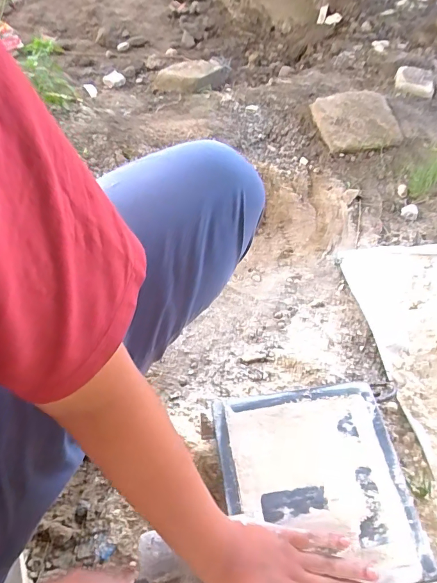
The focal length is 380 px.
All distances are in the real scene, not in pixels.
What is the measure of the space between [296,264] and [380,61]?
3.054 ft

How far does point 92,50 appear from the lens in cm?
159.5

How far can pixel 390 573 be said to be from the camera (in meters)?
0.452

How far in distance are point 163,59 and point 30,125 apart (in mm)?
1681

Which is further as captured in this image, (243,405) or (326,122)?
(326,122)

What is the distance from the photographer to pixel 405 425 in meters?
0.661

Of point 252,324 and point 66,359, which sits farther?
point 252,324

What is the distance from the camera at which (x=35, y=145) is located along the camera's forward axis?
16.8 centimetres

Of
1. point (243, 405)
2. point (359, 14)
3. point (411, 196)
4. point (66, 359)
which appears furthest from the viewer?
point (359, 14)

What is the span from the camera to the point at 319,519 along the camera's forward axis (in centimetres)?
47.6

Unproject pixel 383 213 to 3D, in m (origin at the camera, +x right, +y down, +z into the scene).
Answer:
(0.396, -0.187, 0.921)

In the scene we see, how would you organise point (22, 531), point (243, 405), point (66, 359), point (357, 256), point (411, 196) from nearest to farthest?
point (66, 359), point (22, 531), point (243, 405), point (357, 256), point (411, 196)

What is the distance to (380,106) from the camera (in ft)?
3.491

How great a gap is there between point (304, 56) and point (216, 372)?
1.441 metres

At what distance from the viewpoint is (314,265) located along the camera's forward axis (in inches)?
33.13

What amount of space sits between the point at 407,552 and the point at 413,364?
331mm

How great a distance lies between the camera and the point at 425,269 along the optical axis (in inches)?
32.28

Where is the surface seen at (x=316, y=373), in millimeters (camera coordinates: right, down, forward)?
(179, 149, 701)

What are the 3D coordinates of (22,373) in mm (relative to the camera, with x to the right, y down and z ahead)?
(-106, 44, 209)

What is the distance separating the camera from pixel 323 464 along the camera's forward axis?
20.20 inches

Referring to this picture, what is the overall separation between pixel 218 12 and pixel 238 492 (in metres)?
2.290

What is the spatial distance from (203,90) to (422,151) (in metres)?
0.694

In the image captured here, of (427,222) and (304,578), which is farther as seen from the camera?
(427,222)
